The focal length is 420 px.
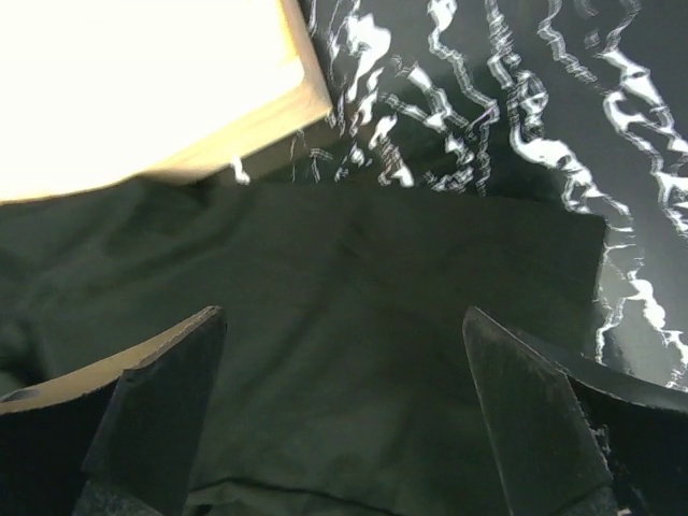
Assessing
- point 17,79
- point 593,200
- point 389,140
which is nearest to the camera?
point 593,200

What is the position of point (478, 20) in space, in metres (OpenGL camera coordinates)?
(0.084, 0.155, -0.267)

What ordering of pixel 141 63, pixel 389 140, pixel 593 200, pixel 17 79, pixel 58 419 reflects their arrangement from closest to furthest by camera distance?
pixel 58 419
pixel 593 200
pixel 389 140
pixel 141 63
pixel 17 79

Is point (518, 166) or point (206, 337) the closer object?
point (206, 337)

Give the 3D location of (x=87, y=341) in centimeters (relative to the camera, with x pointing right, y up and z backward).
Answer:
(-19.1, -5.8, -30.5)

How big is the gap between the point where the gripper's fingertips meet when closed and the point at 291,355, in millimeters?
142

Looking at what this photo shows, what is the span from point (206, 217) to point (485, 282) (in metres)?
0.197

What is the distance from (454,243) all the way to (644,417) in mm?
212

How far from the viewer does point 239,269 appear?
0.298 metres

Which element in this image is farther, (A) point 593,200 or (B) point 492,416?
(A) point 593,200

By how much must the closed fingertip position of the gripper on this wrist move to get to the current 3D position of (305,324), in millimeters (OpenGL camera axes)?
(-26, -21, -131)

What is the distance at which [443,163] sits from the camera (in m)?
0.273

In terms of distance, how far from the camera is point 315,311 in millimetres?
281

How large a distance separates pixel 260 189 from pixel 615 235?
232 millimetres

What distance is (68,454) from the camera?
0.216ft

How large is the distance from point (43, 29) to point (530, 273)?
17.61 inches

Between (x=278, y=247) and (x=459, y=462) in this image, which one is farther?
(x=278, y=247)

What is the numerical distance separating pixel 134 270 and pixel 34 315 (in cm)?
9.1

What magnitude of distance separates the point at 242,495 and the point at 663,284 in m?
0.286

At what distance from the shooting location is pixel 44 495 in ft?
0.209

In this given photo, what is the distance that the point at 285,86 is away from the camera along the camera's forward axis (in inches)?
9.81

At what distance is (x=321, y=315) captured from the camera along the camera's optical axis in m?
0.280

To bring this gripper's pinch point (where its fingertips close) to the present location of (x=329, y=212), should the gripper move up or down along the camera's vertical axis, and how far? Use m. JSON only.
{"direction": "up", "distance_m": 0.054}

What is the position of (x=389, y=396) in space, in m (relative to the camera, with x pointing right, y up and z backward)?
(0.026, -0.084, -0.264)

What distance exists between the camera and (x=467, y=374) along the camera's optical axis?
26.0cm

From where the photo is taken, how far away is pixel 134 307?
0.302 m

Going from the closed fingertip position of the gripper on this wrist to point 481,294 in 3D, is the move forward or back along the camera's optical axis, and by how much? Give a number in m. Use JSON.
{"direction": "forward", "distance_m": 0.112}
